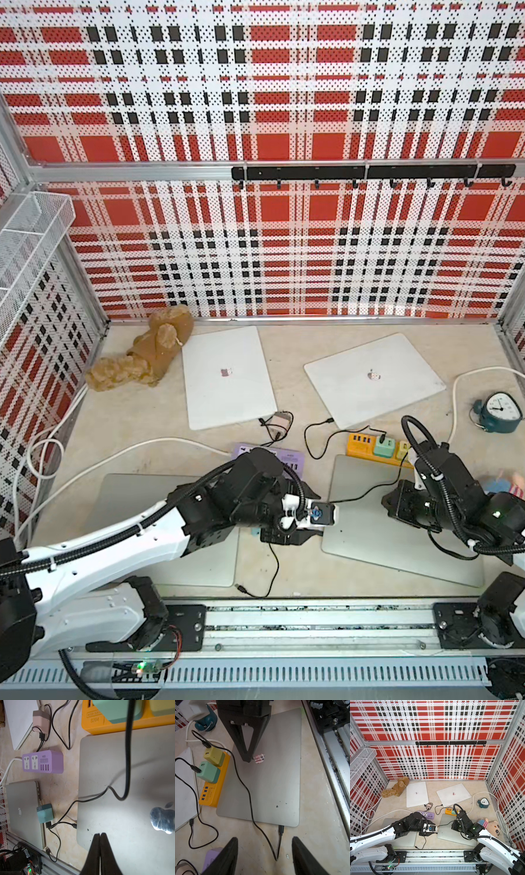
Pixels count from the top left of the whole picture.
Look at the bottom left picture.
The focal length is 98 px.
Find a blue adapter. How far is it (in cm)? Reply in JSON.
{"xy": [45, 813], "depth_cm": 26.9}
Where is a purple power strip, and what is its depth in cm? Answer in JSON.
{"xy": [43, 763], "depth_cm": 24.1}
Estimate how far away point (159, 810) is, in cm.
12.7
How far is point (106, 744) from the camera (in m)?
0.16
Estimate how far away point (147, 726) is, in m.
0.13
